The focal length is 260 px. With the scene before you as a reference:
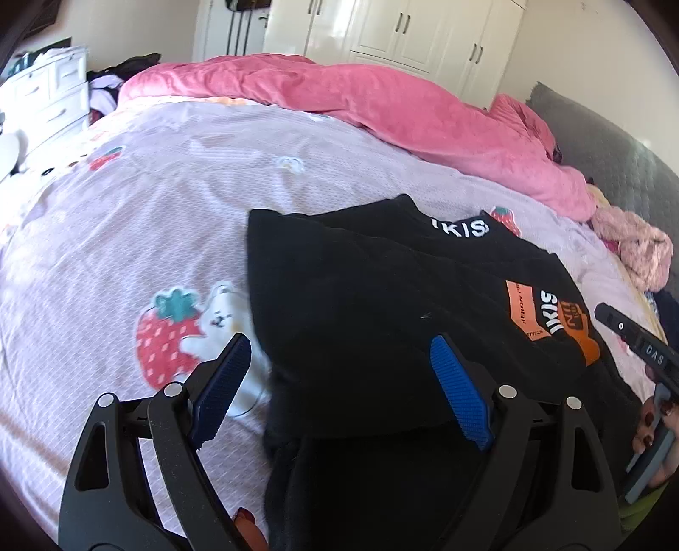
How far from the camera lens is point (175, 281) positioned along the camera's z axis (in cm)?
15.7

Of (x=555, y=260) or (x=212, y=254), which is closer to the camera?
(x=212, y=254)

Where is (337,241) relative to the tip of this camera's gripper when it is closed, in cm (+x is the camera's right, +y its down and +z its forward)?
(-0.1, -5.4, 4.6)

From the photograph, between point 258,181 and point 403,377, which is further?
point 258,181

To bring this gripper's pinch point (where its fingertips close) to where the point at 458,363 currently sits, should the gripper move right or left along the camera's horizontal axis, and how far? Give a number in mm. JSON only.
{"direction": "right", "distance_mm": 45}

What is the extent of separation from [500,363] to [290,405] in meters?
0.136

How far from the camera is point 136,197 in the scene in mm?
192

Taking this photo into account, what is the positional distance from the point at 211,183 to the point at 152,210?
0.067m

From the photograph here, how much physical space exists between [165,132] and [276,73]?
31.3 cm

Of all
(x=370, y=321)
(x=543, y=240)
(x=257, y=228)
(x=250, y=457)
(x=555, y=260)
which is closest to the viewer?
(x=250, y=457)

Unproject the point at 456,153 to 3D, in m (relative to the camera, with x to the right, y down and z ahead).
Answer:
(0.204, -0.204, 0.390)

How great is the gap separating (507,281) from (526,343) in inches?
3.00

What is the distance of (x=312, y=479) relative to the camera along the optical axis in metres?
0.086

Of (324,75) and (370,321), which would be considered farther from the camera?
(324,75)

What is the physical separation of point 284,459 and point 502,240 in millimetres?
315

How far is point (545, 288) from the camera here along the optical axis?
23.8 centimetres

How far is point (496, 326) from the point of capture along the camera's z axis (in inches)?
6.95

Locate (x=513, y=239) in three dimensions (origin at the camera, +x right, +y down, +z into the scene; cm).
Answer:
(22.6, -4.0, 28.5)

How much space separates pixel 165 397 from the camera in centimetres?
6.0

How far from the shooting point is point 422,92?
1.322ft

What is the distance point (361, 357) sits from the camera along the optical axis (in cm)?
12.9

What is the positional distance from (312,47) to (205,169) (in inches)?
95.09

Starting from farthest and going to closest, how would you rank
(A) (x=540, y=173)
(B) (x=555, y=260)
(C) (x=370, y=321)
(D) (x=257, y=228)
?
(A) (x=540, y=173), (B) (x=555, y=260), (D) (x=257, y=228), (C) (x=370, y=321)

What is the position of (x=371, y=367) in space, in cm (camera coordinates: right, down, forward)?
(1.6, 4.9, 12.6)

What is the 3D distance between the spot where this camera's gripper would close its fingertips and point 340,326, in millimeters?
10

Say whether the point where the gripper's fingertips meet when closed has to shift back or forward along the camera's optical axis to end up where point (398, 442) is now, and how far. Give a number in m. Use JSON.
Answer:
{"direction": "back", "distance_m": 0.021}

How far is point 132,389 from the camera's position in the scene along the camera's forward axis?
9.9cm
